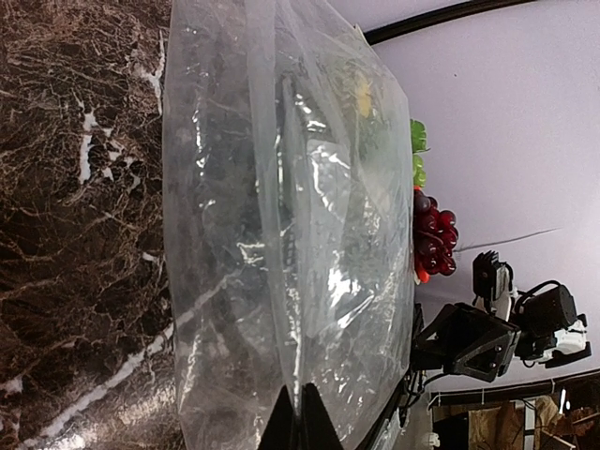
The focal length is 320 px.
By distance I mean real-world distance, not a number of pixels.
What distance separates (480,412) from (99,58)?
3.454 feet

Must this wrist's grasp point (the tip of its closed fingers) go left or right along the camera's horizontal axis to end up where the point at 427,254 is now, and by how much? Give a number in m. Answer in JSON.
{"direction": "right", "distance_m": 0.145}

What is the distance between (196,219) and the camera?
17.4 centimetres

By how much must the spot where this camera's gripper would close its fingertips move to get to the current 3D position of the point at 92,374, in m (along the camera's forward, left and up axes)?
(0.022, 0.092, -0.012)

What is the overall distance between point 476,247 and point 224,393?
73.3 cm

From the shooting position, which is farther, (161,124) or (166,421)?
(161,124)

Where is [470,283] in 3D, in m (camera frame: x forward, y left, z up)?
(0.717, -0.449, -0.145)

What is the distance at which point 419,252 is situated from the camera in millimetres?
325

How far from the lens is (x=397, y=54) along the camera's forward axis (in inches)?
29.35

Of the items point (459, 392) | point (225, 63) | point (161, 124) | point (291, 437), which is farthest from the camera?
point (459, 392)

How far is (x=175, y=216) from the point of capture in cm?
16.9

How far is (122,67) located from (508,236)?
0.812 m

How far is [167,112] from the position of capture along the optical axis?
183mm

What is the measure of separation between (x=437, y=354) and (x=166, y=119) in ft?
1.237

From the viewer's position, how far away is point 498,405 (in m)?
0.672

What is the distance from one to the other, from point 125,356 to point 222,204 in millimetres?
99

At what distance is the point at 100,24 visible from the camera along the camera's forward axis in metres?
0.142

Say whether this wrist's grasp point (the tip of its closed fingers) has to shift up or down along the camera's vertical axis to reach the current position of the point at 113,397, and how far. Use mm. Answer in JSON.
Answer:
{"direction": "down", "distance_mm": 26}

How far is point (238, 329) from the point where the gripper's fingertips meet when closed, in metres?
0.085

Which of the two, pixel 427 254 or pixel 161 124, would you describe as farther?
pixel 427 254

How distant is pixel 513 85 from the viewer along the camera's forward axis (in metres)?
0.610

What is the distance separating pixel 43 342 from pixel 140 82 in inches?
5.95

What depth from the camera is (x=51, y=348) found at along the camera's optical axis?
101 millimetres

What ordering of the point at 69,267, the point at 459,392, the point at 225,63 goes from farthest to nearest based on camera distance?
the point at 459,392 → the point at 225,63 → the point at 69,267

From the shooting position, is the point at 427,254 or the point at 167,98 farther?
the point at 427,254

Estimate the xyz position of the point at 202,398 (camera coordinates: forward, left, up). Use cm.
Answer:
(15.4, 4.9, -9.4)

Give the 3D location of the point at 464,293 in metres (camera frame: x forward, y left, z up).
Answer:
(0.726, -0.439, -0.172)
